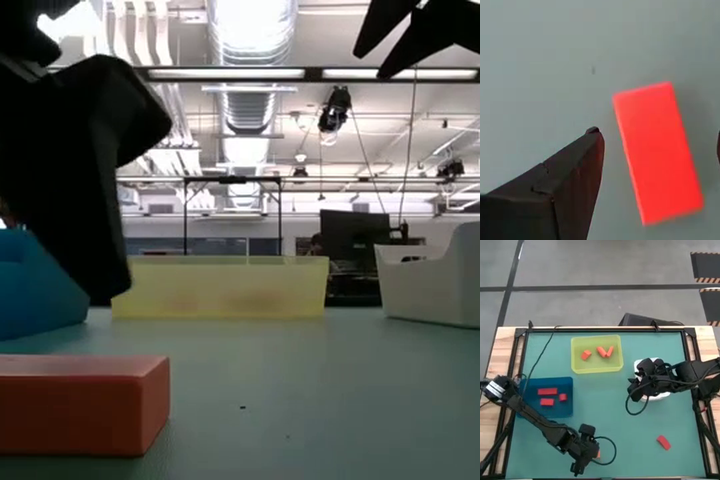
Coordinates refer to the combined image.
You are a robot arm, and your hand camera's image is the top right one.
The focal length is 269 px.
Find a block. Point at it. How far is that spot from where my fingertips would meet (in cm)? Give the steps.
Where the fingertips would meet: pixel (662, 140), depth ≈ 11.0 cm
Block: pixel (658, 150), depth ≈ 12.4 cm
Ahead = object depth - fingertip depth = 12.4 - 11.0 = 1.4 cm
Right of the fingertips ≈ -0.1 cm
Down from the fingertips ≈ 0.7 cm
Distance = sqrt(ahead^2 + right^2 + down^2) = sqrt(1.4^2 + (-0.1)^2 + 0.7^2) = 1.6 cm
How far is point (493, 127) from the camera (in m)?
0.14
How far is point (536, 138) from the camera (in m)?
0.14
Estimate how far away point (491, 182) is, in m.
0.13
